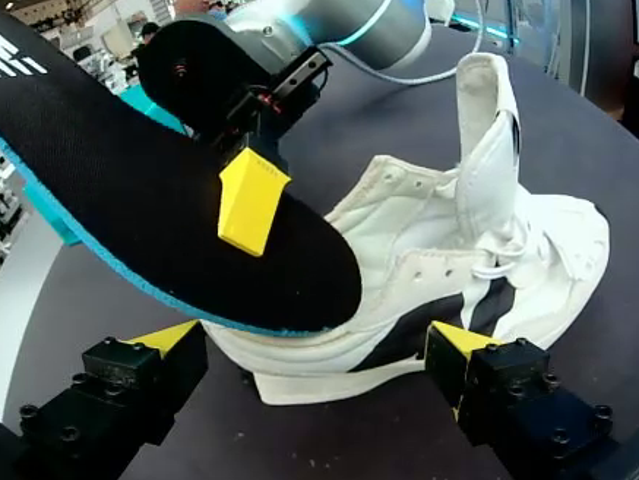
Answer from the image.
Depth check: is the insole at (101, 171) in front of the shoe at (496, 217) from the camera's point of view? yes
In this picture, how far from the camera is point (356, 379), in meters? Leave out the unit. 0.187
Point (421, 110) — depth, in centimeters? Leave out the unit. 40.7
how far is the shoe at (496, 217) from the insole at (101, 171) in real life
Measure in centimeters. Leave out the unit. 14.8
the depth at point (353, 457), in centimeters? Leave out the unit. 16.1
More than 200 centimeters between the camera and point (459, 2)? yes
